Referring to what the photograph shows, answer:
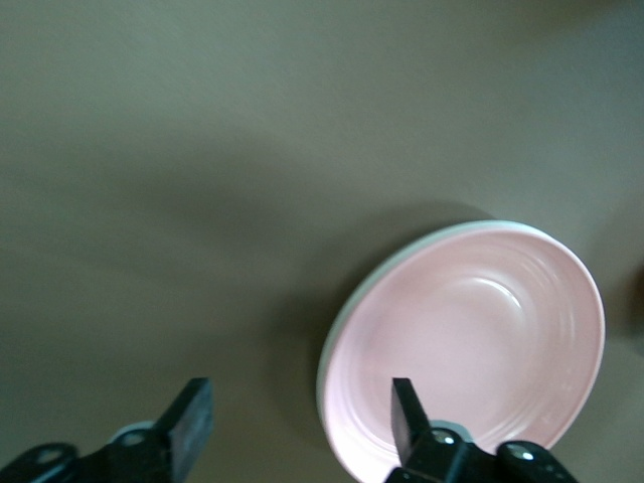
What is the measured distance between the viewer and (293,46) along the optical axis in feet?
0.639

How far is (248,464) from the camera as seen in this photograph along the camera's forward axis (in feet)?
0.881

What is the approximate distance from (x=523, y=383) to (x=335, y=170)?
20.8 centimetres

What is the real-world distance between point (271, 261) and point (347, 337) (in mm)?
64

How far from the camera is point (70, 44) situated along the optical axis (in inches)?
6.78

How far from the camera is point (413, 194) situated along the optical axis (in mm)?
236

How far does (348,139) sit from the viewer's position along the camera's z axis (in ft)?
0.709

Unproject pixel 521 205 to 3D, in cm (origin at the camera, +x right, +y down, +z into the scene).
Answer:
(13.1, -2.7, 25.8)

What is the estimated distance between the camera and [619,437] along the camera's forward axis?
36.9 cm

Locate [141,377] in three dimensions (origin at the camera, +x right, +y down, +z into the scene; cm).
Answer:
(-10.9, 7.8, 22.9)

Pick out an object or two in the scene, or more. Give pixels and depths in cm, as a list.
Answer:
- beige plate (352,303): 22.6 cm
- pink plate (473,343): 26.4 cm

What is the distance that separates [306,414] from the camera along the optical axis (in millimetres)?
268

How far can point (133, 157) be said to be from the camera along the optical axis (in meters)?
0.192

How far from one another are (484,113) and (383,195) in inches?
3.06

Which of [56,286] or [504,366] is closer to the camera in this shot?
[56,286]

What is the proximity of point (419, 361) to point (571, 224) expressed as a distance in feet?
0.477

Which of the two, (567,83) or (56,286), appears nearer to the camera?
(56,286)

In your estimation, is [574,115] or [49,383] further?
[574,115]
